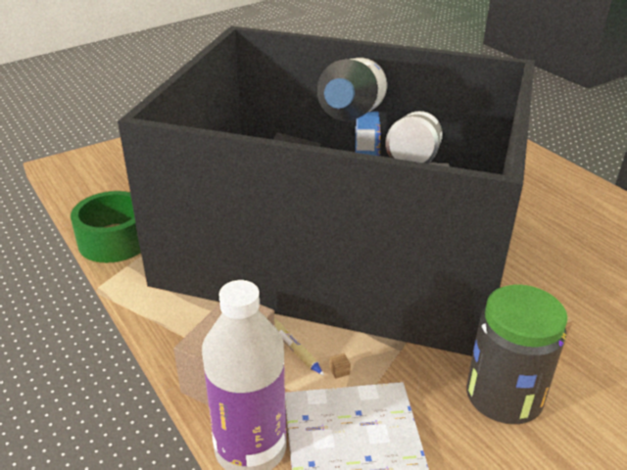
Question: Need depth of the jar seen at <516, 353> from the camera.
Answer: 594 mm.

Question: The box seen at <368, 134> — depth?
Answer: 817 mm.

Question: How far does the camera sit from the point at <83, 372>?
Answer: 1763 mm.

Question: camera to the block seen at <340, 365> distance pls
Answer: 690 mm.

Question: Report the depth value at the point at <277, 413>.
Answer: 577 mm.

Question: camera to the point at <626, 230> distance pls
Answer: 918 mm.

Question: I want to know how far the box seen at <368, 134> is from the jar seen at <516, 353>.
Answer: 337 mm.

